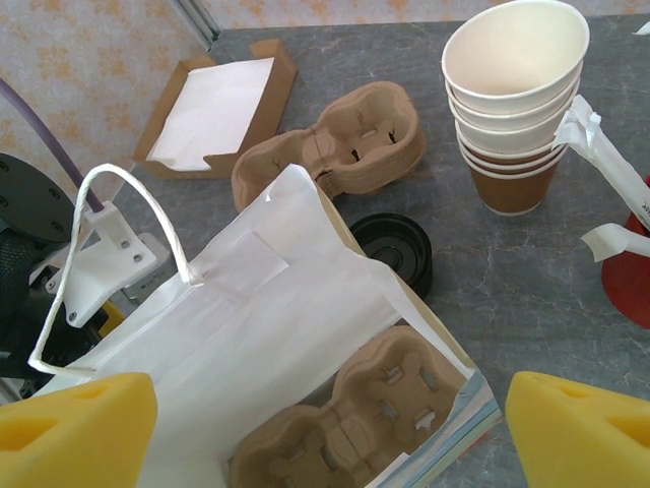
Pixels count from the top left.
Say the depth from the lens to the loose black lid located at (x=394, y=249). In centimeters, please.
38.9 centimeters.
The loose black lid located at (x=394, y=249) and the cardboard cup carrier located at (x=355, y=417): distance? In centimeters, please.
15.6 centimeters.
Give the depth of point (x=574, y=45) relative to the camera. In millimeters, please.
250 millimeters.
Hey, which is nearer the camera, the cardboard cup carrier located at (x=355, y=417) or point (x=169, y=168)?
The cardboard cup carrier located at (x=355, y=417).
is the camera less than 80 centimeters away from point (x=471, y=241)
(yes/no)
Yes.
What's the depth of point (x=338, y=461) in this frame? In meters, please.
0.318 meters.
